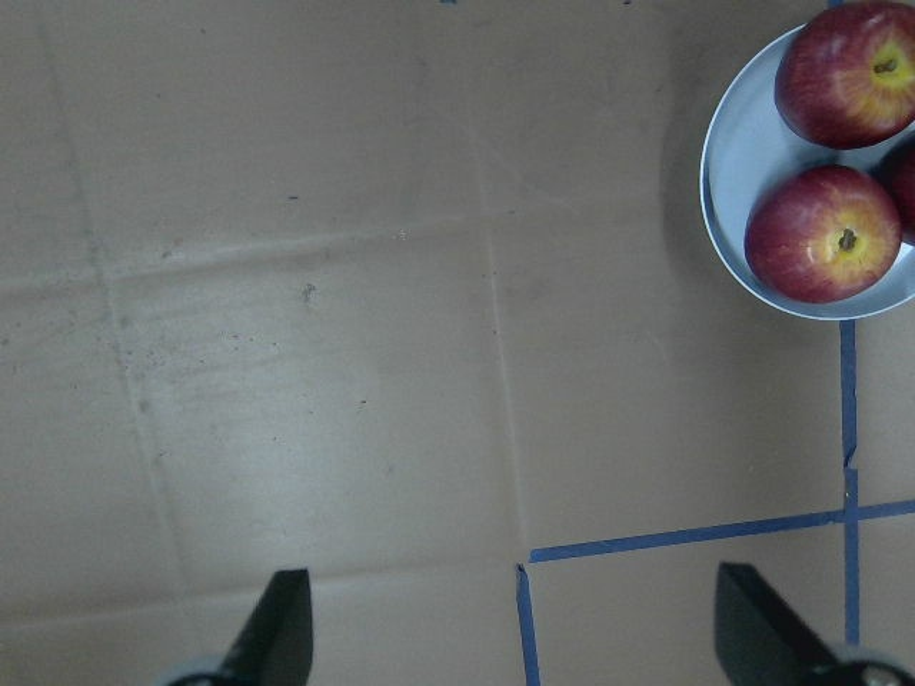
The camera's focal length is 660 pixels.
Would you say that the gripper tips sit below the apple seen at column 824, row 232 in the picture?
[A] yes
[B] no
[A]
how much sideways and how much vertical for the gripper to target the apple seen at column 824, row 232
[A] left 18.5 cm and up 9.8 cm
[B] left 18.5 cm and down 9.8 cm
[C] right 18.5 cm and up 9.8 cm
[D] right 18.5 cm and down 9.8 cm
[C]
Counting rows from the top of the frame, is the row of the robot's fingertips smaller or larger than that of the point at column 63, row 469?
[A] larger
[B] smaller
[A]
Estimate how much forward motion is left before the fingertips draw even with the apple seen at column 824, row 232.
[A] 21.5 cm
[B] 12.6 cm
[A]
